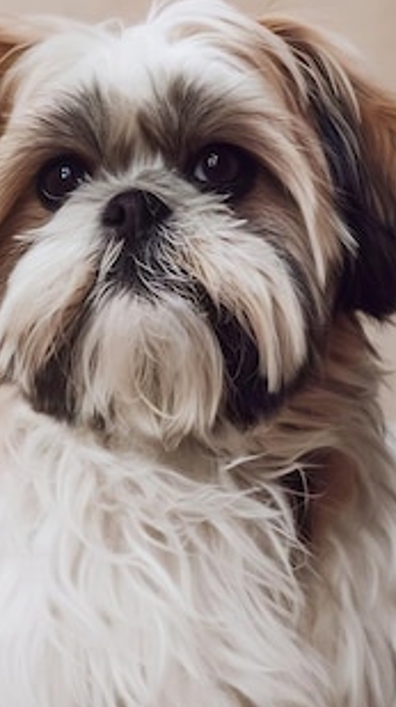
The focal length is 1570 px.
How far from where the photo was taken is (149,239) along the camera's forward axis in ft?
3.85

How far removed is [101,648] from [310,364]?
0.90ft

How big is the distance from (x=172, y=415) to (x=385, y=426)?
0.75 ft

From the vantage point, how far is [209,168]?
1.22 m

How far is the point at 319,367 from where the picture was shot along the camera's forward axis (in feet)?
4.08

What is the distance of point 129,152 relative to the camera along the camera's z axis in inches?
48.2

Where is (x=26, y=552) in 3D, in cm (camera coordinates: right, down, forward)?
(-14, 16, 125)

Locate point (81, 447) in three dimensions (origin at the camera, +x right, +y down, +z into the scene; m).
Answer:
(-0.09, 0.08, 1.25)

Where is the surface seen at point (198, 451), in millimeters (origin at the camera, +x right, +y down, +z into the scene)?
(0, 80, 1279)

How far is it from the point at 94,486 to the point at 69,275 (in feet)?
0.62

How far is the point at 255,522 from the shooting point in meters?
1.28

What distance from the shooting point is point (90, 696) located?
4.00ft

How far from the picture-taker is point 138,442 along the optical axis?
4.11 ft

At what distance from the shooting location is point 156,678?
1.21 meters

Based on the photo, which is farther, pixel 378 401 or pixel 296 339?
pixel 378 401

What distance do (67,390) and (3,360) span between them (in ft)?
0.18

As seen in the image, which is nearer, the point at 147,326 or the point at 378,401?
the point at 147,326

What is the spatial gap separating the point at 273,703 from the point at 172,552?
14cm

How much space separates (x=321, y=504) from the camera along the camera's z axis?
131cm

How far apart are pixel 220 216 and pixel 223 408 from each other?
0.15m
